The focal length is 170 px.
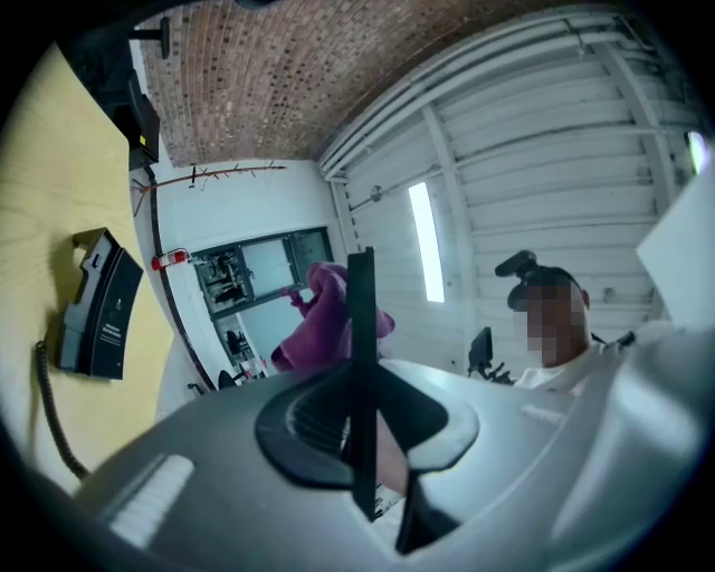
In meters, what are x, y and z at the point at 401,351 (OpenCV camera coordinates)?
(0.672, 1.043, 2.501)

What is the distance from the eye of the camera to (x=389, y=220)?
1984 millimetres

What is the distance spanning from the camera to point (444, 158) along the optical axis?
3.720 feet

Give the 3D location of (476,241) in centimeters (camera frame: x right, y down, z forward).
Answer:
(104.3, -38.1, 130.0)

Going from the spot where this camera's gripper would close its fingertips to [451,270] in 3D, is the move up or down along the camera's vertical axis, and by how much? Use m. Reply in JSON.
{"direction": "up", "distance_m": 0.194}

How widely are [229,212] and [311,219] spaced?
1079mm

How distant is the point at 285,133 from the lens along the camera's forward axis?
4.635 ft

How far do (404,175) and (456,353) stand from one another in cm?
211.6

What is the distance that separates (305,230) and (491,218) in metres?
2.324

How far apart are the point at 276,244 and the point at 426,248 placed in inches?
76.80

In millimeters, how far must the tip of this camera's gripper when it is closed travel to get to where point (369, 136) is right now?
2003

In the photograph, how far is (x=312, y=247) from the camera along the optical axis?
2.557m

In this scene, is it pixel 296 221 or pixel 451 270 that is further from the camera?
pixel 296 221

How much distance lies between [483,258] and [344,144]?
1983 millimetres

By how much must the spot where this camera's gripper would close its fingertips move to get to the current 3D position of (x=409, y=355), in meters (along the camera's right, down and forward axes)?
(0.763, 1.027, 2.290)

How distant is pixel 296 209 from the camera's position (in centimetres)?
215.2

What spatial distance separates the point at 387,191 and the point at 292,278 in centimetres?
174.4

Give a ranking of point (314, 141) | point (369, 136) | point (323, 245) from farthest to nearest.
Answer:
point (323, 245), point (314, 141), point (369, 136)

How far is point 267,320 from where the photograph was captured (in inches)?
84.70

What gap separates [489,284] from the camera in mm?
1304

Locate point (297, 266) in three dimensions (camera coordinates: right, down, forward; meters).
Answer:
(-0.902, -0.273, 2.417)

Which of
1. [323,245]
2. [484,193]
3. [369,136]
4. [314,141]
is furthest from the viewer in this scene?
[323,245]

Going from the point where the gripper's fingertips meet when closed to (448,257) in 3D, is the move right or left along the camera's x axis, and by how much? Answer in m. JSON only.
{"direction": "right", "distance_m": 0.889}

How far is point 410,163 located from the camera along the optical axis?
152.1cm

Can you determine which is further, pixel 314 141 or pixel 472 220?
pixel 314 141

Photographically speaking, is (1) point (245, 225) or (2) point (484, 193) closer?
(2) point (484, 193)

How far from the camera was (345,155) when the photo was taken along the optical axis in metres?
1.727
